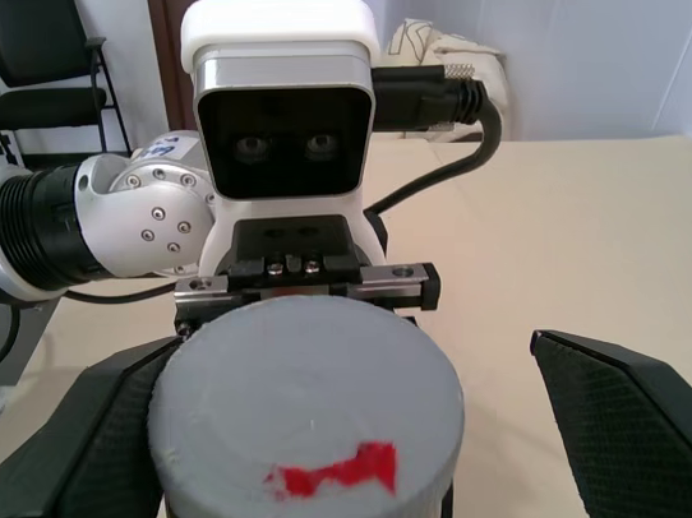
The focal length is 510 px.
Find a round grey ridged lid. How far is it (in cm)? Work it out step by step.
Position in the image: (286, 383)
Opposite edges: (150, 431), (462, 431)
Size in the image = 462 - 150 = 312 px
True size ≈ 4.5 cm
Depth = focal length * true size / size in the image = 510 * 4.5 / 312 = 7.4 cm
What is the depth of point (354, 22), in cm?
11.0
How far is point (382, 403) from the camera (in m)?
0.076
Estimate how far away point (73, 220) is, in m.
0.218
